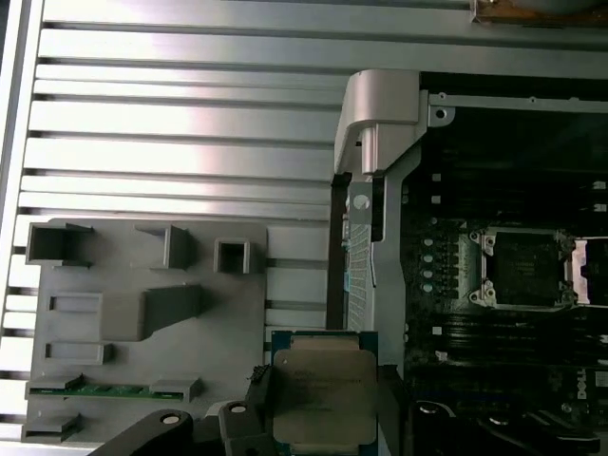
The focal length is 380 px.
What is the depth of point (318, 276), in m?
0.361
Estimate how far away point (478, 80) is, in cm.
20.3
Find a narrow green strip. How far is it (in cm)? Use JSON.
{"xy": [115, 389], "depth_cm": 33.3}
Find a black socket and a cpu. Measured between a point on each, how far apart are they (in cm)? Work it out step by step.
Black socket: at (522, 271), depth ≈ 33.7 cm
Cpu: at (323, 389), depth ≈ 15.1 cm
Difference across the image ≈ 19.2 cm
Depth difference = 33.7 - 15.1 = 18.6 cm
Total distance = sqrt(difference across the image^2 + depth difference^2) = sqrt(19.2^2 + 18.6^2) = 26.7 cm
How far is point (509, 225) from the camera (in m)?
0.342
